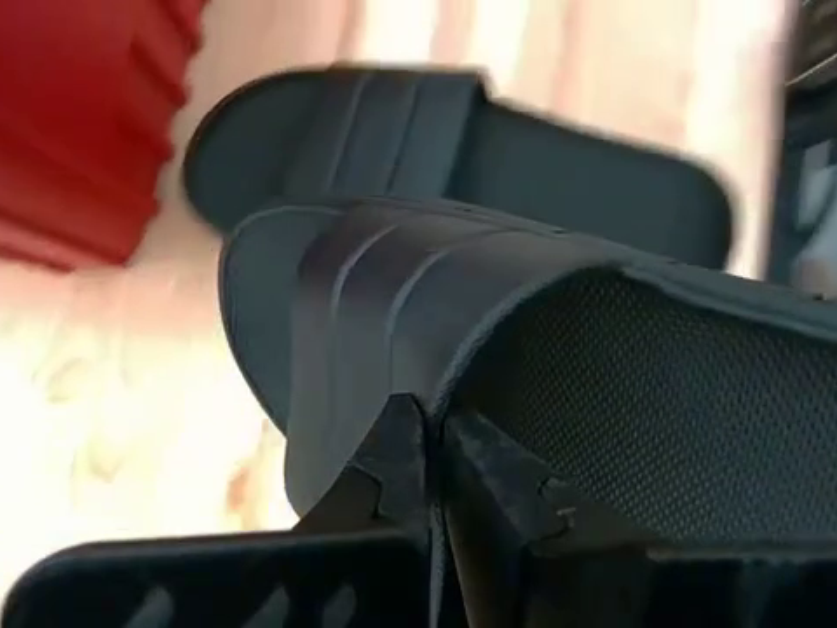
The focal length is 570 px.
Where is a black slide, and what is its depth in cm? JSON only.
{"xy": [342, 131], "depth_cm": 23.7}
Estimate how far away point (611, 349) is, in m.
0.141
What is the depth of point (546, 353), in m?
0.144
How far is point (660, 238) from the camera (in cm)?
25.3
